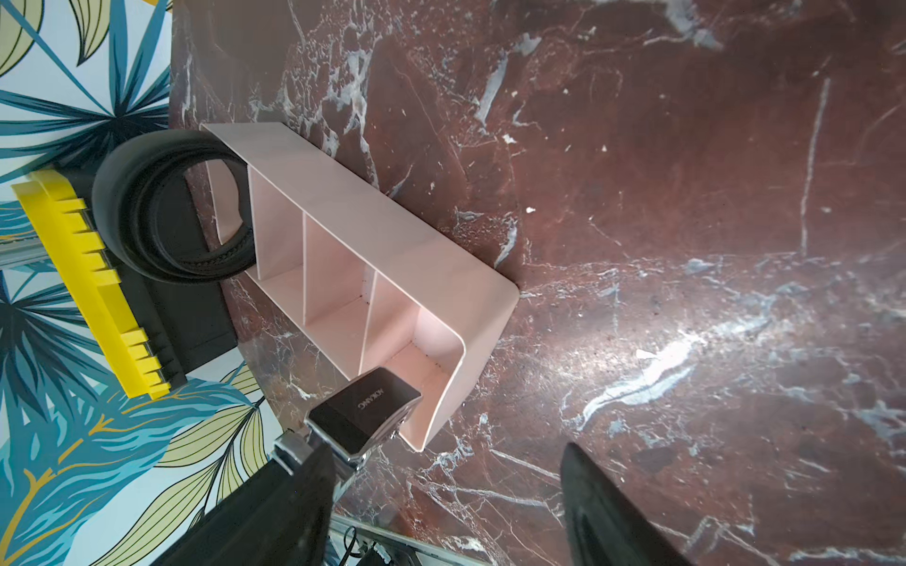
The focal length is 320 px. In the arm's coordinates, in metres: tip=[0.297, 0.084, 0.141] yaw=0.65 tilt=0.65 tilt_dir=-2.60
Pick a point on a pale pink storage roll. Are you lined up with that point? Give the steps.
Pale pink storage roll: pixel (392, 234)
Where the gripper would land, going straight down: (579, 296)
Gap right in the picture ≈ -0.117 m
Gap up in the picture ≈ 0.024 m
Picture right, in the arm's axes = (cos(yaw), sin(yaw)) = (cos(0.65), sin(0.65)) = (0.796, 0.605)
Picture up, in the arm's axes = (-sin(yaw), cos(yaw)) = (-0.605, 0.796)
Move = gap right * picture right + gap up * picture up = -0.117 * (0.796, 0.605) + 0.024 * (-0.605, 0.796) = (-0.108, -0.052) m
Target = tip + move = (0.297, 0.084) + (-0.108, -0.052) = (0.189, 0.032) m
Length of the move = sqrt((-0.108)^2 + (-0.052)^2) = 0.120 m
Lined up (within 0.02 m)? 0.120 >= 0.02, so no
